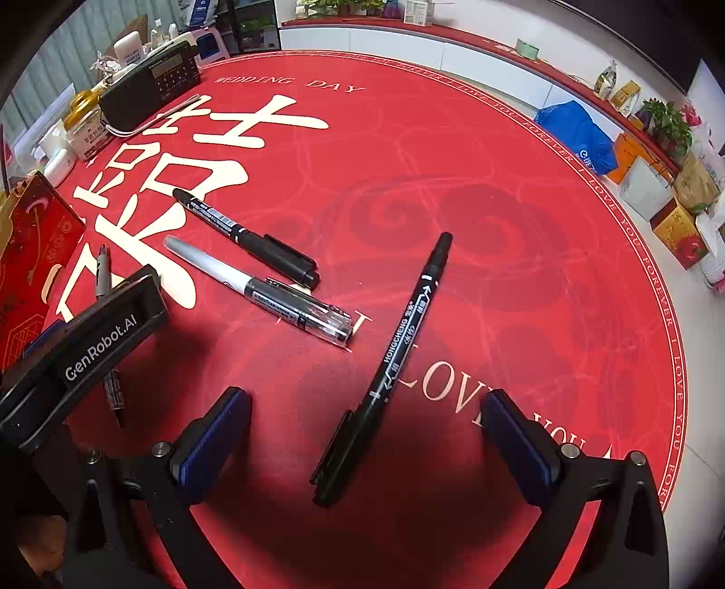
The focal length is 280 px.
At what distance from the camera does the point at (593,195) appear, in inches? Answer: 6.8 inches.
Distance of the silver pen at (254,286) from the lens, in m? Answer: 0.123 metres.
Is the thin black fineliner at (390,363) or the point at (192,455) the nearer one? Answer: The point at (192,455).
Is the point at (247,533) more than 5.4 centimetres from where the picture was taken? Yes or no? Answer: Yes.
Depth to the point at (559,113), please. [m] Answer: 0.719 metres.
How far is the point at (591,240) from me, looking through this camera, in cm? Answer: 15.3 centimetres.
